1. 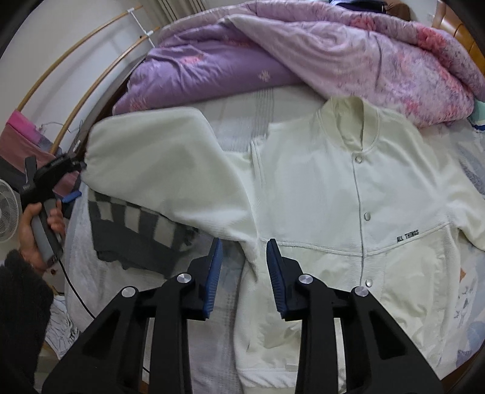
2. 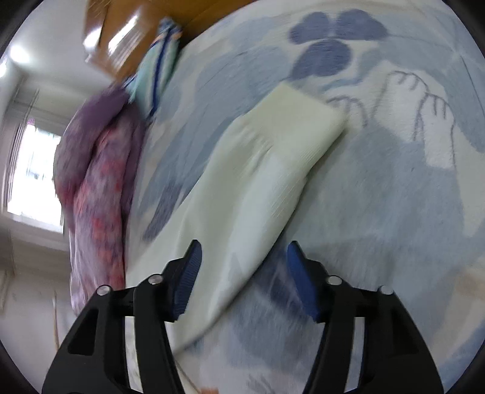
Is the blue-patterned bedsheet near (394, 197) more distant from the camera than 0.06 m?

yes

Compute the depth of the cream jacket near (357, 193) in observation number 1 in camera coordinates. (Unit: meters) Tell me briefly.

It's 0.328 m away.

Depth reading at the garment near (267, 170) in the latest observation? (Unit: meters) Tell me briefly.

The depth is 0.156 m.

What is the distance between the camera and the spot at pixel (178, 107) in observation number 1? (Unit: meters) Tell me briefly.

About 0.566 m.

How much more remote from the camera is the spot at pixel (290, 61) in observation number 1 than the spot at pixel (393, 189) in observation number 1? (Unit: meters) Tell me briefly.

The gap is 0.108 m.

